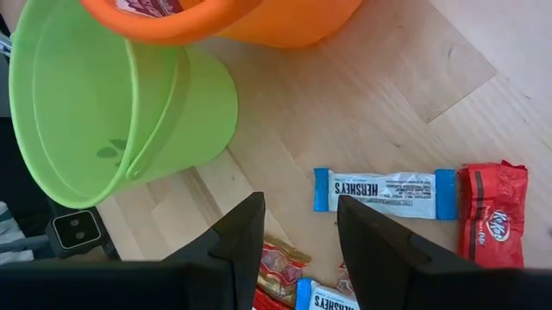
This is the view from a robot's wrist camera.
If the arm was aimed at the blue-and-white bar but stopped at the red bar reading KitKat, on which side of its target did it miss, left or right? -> right
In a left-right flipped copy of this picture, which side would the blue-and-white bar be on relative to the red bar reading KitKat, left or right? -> right
